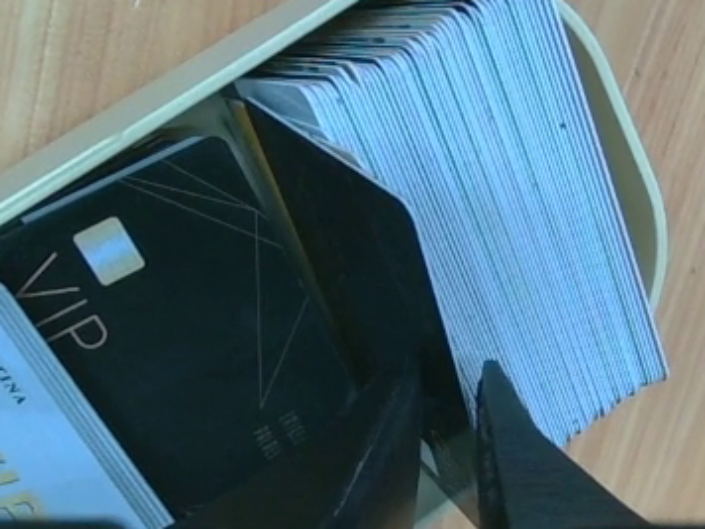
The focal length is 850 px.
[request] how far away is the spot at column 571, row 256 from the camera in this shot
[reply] 15.0 centimeters
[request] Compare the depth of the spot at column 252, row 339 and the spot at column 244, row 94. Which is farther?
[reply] The spot at column 252, row 339
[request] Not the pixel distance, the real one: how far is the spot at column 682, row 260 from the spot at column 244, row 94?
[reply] 14.6 centimeters
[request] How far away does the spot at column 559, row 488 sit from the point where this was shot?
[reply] 8.7 centimeters
